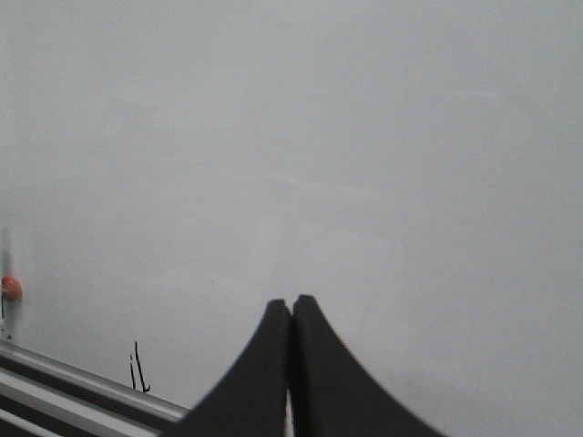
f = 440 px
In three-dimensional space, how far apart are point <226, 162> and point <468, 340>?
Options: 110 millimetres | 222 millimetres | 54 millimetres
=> 222 millimetres
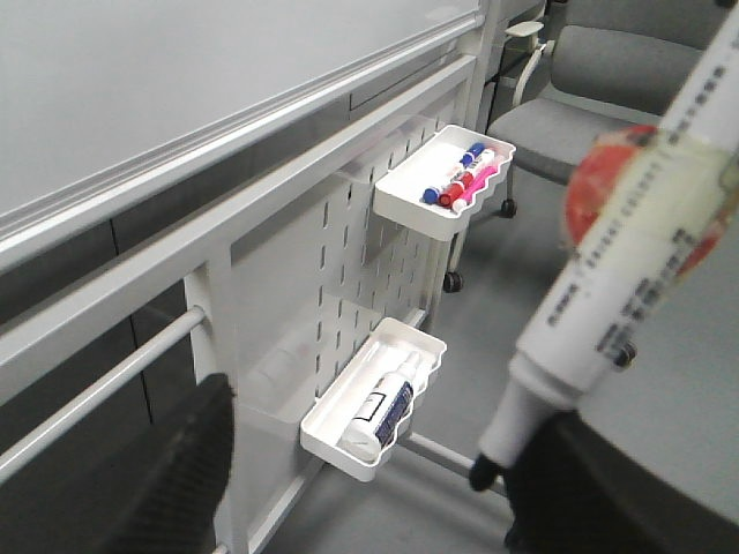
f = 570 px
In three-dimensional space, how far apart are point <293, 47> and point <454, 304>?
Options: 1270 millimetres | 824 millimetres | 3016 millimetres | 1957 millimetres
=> 1270 millimetres
